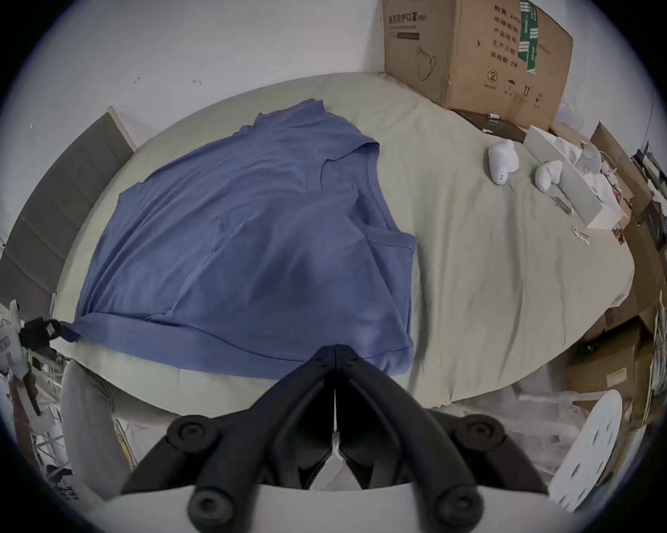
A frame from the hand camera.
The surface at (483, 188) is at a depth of 0.237 m.
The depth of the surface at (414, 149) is 0.281 m.
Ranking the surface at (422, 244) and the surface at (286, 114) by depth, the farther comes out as the surface at (286, 114).
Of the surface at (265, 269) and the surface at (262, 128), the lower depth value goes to the surface at (265, 269).
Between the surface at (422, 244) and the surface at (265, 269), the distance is 0.158 m.
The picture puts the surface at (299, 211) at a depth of 0.223 m.
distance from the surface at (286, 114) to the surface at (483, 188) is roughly 0.450 m
